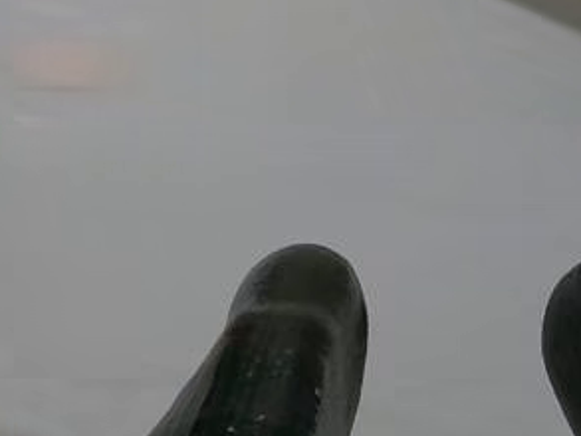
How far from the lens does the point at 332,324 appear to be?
0.079 meters

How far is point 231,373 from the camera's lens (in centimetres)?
7.1

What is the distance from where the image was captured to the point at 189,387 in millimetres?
74

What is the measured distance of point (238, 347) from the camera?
2.92 inches

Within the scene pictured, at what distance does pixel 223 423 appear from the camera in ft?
0.215

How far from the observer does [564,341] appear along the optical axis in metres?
0.095
